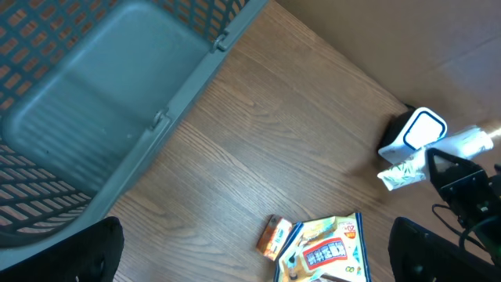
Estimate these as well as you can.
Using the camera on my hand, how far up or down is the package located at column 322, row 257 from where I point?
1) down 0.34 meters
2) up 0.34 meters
1) down 0.34 meters
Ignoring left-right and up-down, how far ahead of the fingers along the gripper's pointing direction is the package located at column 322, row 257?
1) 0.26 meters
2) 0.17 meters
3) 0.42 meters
1) 0.26 meters
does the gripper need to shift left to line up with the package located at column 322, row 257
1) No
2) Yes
1) No
